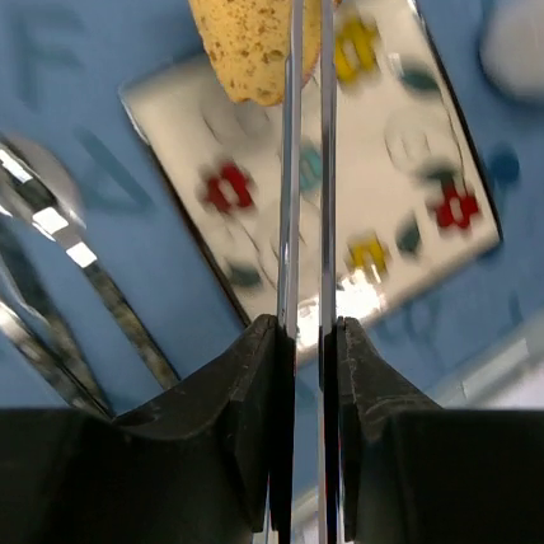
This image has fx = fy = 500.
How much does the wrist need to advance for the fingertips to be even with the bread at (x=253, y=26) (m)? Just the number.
0.129
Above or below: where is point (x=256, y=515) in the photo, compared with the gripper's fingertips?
below
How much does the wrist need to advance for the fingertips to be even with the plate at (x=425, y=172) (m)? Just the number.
0.215
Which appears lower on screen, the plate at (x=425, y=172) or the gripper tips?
the gripper tips
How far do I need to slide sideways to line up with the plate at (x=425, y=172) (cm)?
7.8 right
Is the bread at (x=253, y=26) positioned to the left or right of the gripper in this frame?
left
